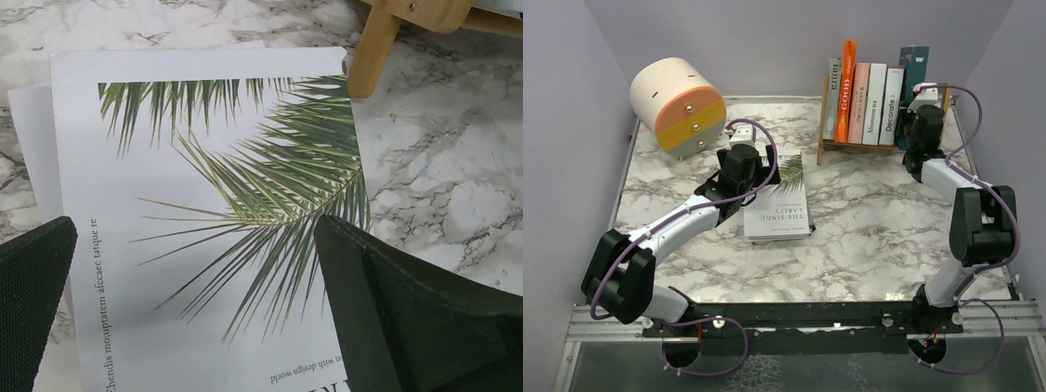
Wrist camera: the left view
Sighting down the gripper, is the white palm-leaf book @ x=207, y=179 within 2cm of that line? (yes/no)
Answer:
No.
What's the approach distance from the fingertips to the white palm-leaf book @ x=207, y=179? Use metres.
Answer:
0.056m.
